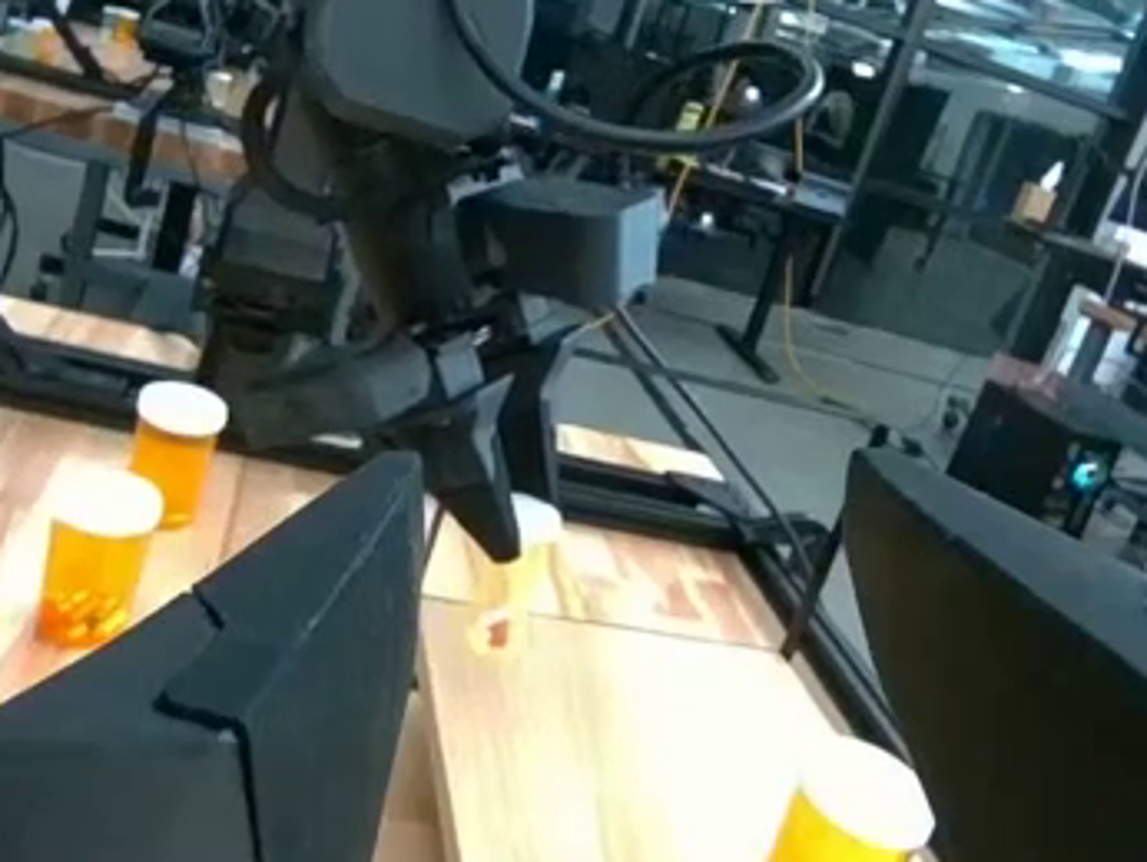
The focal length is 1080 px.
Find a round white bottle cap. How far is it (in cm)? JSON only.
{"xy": [111, 502], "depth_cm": 46.5}
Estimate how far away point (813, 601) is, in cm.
68.3
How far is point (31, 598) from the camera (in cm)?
48.5
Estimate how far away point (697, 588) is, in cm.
70.3
